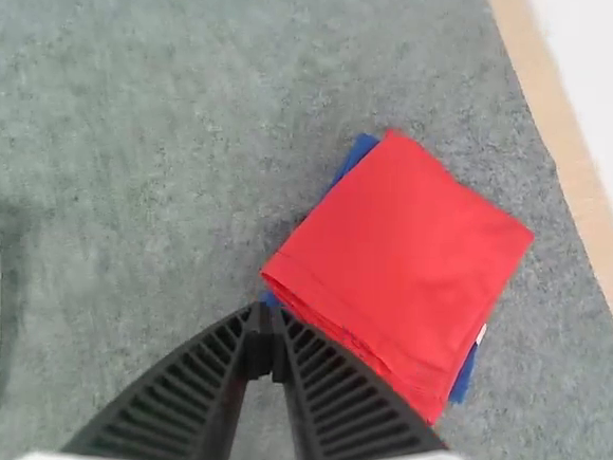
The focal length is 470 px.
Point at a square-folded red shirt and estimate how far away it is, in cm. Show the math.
Pixel: (398, 265)
Edges: (322, 200), (480, 326)
Size in pixels = sqrt((480 - 322)^2 + (326 - 200)^2) = 202 px
Actual size: about 14.2 cm
Distance = focal length * actual size / size in pixels = 470 * 14.2 / 202 = 33.0 cm
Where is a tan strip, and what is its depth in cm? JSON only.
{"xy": [535, 67], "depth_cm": 47.1}
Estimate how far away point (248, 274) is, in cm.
34.6
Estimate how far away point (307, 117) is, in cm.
39.0
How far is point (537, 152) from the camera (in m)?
0.44
